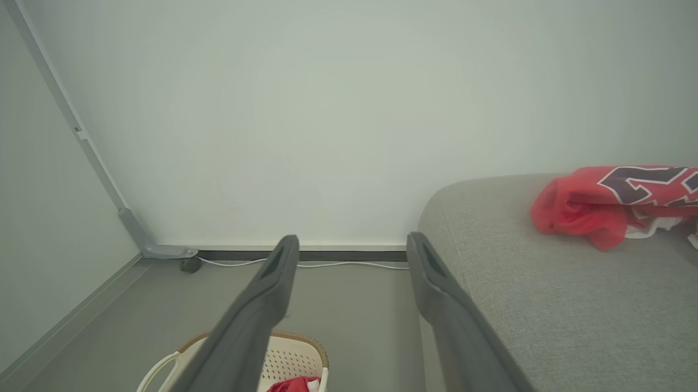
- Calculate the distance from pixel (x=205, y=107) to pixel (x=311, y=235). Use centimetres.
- approx. 46.7 centimetres
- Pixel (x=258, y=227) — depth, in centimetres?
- approx. 89.1 centimetres
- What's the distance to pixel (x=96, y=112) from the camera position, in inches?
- approx. 29.0 inches
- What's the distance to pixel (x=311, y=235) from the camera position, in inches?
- approx. 34.6 inches
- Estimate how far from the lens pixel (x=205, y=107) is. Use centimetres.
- approx. 69.2 centimetres
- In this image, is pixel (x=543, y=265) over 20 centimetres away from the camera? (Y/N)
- Y
